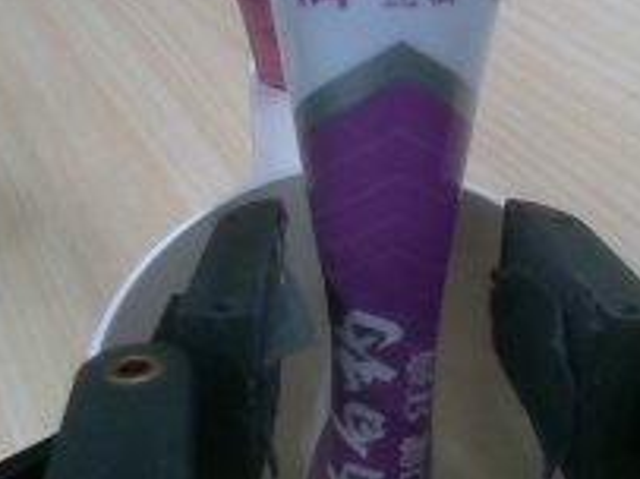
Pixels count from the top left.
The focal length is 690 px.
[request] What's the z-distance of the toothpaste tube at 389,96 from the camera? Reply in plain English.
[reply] Roughly 8.0 cm.
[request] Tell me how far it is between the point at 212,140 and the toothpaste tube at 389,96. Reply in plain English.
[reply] I'd say 20.1 cm.
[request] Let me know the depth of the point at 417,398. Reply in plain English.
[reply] Maybe 9.9 cm.
